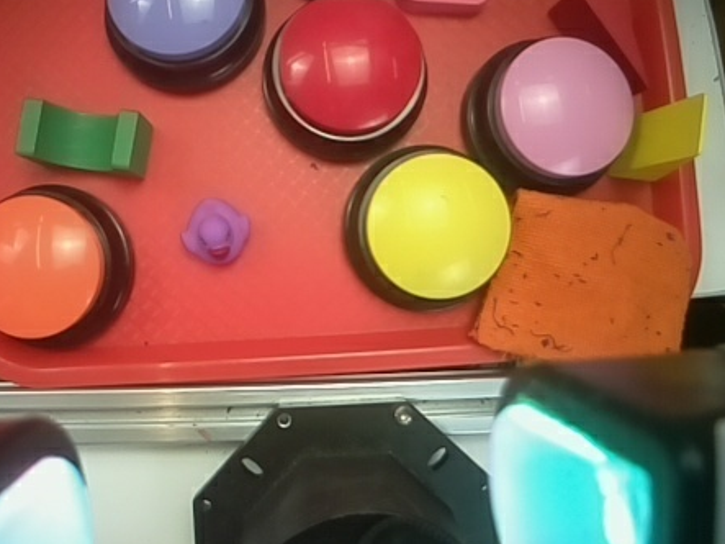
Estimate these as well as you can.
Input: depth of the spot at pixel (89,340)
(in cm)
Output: 27.1 cm
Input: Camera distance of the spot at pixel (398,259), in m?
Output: 0.265 m
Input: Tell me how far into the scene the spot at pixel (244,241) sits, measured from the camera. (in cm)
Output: 27.8 cm
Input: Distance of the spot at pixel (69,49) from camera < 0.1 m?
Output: Nope
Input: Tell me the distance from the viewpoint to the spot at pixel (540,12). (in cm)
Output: 31.3 cm
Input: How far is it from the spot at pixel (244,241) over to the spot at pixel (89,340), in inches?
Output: 3.9 in
